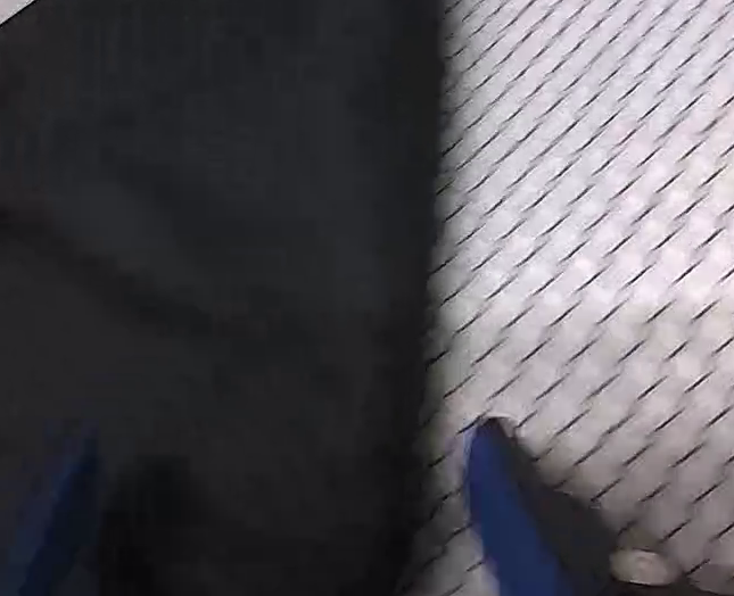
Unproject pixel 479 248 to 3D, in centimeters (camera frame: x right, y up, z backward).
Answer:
(2.7, 1.2, -16.6)

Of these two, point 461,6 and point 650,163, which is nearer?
point 650,163

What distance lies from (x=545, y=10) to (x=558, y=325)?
100mm

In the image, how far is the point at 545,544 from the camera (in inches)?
3.57

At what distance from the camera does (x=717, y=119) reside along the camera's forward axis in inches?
5.90

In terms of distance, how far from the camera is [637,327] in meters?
0.139

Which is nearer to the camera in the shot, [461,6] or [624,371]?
[624,371]

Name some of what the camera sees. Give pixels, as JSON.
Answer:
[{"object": "pants", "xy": [200, 201]}]

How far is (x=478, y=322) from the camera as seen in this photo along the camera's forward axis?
0.517 ft

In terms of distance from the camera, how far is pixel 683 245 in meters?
0.141

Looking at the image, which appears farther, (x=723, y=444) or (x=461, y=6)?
(x=461, y=6)

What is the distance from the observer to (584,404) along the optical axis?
0.450 feet

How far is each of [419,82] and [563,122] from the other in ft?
0.130

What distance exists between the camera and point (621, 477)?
127 millimetres

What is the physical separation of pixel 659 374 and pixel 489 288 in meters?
0.045

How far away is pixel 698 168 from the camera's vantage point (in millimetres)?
147

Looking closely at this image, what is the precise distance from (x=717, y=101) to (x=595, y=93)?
1.29 inches

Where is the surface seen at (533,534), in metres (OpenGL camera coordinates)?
(0.024, -0.033, -0.093)
